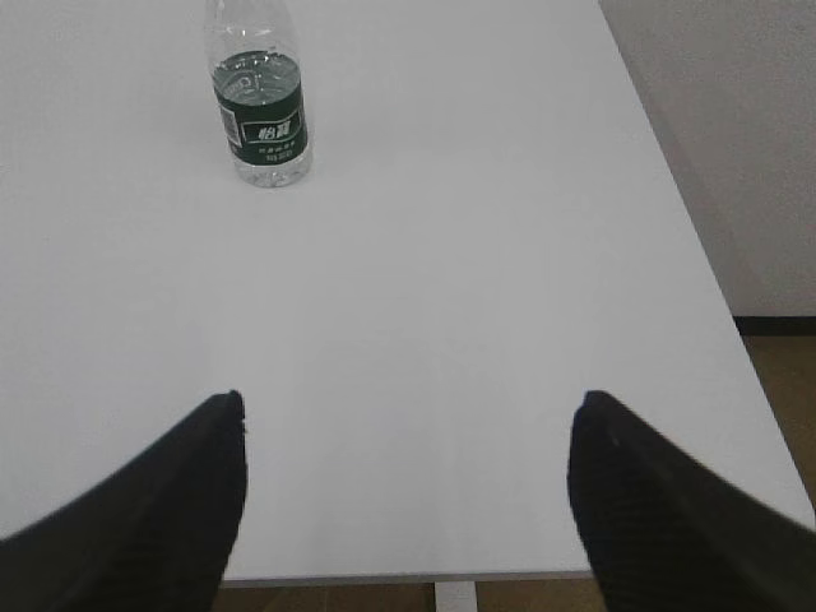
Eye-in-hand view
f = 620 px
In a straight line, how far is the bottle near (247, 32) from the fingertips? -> 34.3 centimeters.
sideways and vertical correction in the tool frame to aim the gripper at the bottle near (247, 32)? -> 9.2 centimeters left; 5.3 centimeters up.
